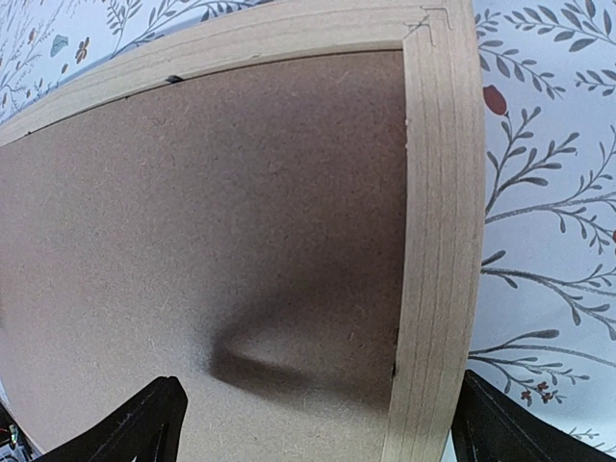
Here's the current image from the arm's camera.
To bring the tool in line with the brown rectangular backing board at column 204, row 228, nudge it left.
The side-to-side move that centers the gripper on the wood strip at column 444, row 77 is 1.3 inches to the right.
Lining my fingers up with the floral cloth at column 544, row 336 takes a sideways move of 2.9 inches to the right.
The fingertips would draw even with the brown rectangular backing board after a forward move of 1.2 inches.
